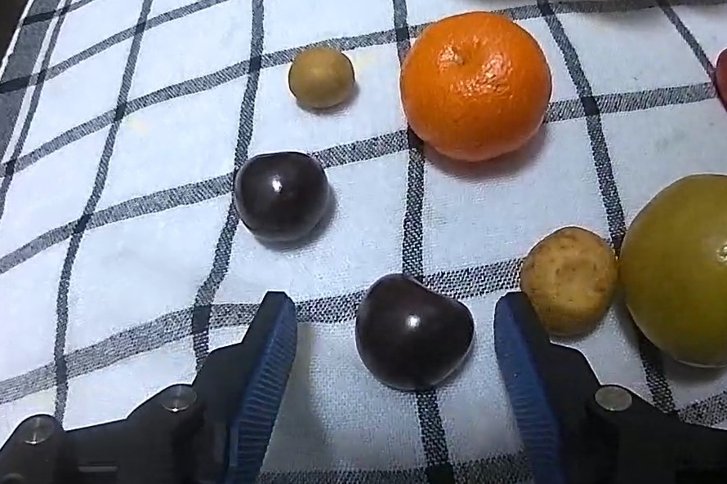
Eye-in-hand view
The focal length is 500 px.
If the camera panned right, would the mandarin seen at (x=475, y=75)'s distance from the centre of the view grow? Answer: no
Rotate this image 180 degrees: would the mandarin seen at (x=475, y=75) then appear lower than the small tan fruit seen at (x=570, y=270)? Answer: yes
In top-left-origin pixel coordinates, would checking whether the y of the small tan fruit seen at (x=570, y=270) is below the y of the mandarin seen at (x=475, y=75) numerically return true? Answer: no
